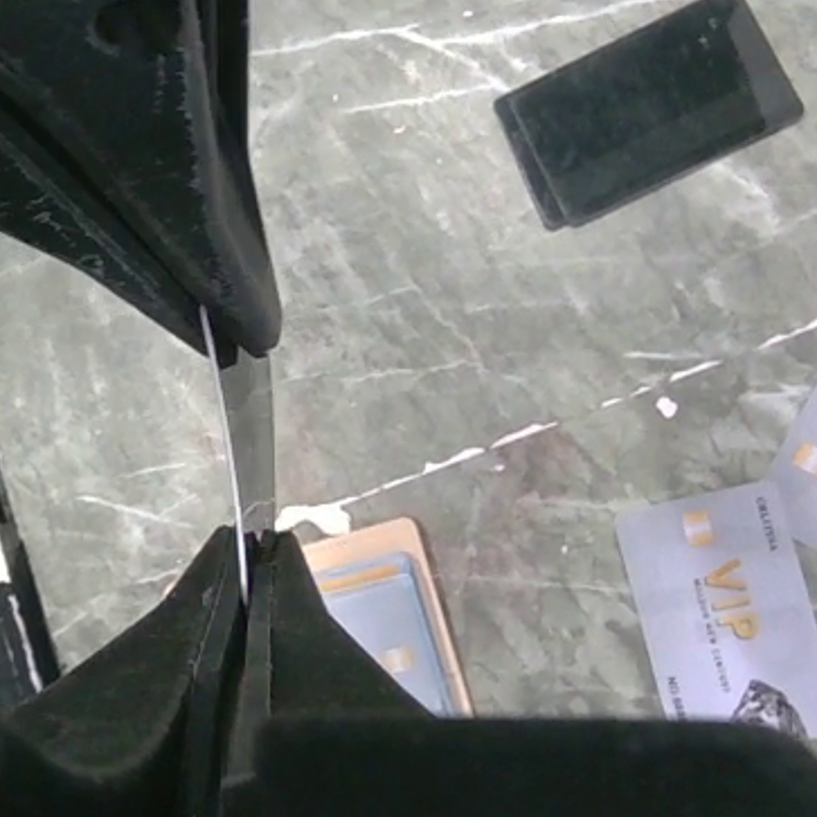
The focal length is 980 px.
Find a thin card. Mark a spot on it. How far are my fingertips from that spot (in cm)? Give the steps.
Where the fingertips would meet: pixel (254, 552), depth ≈ 14.9 cm
Thin card: pixel (734, 649), depth ≈ 32.7 cm
Ahead = object depth − fingertip depth = 32.7 − 14.9 = 17.8 cm
Right of the fingertips ≈ 15.5 cm
Down from the fingertips ≈ 5.5 cm
Straight-line distance = √(ahead² + right² + down²) = √(17.8² + 15.5² + 5.5²) = 24.2 cm
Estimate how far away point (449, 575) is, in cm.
35.7
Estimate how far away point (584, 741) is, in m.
0.033
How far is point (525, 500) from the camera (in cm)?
35.0
